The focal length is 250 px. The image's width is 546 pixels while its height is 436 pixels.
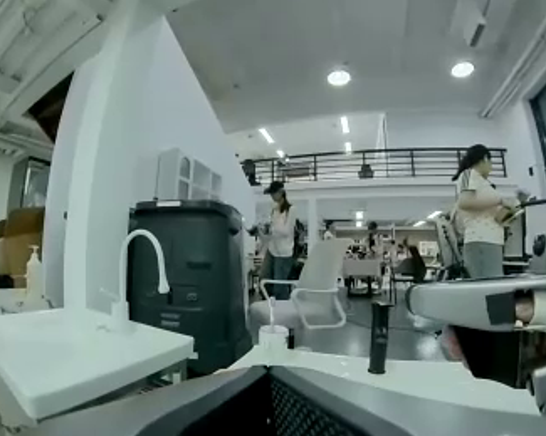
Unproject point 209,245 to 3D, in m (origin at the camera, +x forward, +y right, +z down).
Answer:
(1.189, -0.307, 0.131)

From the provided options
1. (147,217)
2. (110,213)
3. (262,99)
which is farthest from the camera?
(262,99)

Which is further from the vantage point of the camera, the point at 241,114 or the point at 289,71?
the point at 241,114

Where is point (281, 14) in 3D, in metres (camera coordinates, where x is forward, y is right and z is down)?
(4.359, 0.185, -4.027)

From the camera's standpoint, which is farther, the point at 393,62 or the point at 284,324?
the point at 393,62

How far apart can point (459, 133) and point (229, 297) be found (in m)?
7.262

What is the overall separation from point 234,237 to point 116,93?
962mm

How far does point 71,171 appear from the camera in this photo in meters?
1.524

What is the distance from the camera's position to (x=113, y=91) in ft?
3.534

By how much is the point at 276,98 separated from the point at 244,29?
209.6cm

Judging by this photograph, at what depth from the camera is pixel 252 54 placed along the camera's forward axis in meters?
5.343

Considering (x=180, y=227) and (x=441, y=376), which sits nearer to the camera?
(x=441, y=376)

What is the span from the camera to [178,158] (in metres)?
2.533

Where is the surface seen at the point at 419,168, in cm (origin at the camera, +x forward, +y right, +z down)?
(587.0, 362.6, -129.5)

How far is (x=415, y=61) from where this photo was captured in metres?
5.151

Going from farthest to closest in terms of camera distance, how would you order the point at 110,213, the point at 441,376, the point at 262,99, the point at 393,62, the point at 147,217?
the point at 262,99, the point at 393,62, the point at 147,217, the point at 110,213, the point at 441,376

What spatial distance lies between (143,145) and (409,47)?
19.134ft

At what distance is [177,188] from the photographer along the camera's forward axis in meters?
2.485

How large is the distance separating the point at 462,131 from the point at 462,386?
24.383ft

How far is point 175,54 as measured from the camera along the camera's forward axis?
109.46 inches

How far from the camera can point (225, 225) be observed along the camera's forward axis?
1260mm

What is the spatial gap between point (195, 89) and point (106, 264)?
9.751 ft

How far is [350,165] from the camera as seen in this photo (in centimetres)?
649.5
